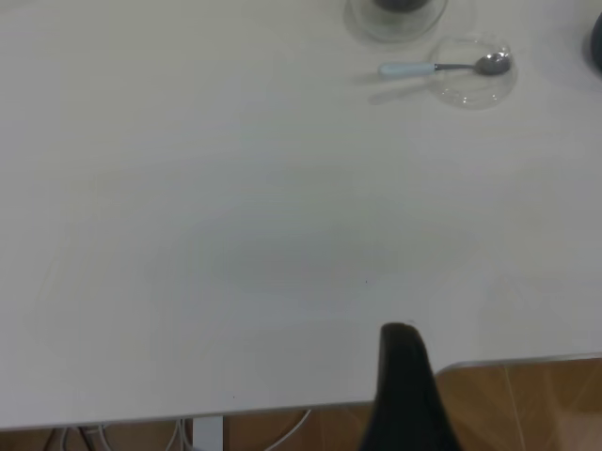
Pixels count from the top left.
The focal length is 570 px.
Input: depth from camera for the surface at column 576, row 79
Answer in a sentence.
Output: The range from the camera to the surface at column 576, row 79 is 0.581 meters.
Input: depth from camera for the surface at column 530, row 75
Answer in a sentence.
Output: The range from the camera to the surface at column 530, row 75 is 0.584 meters.
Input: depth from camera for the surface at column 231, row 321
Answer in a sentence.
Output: The range from the camera to the surface at column 231, row 321 is 0.478 meters.
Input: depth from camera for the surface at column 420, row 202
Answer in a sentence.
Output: The range from the camera to the surface at column 420, row 202 is 0.524 meters.
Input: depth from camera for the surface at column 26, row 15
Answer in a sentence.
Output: The range from the camera to the surface at column 26, row 15 is 0.621 meters.
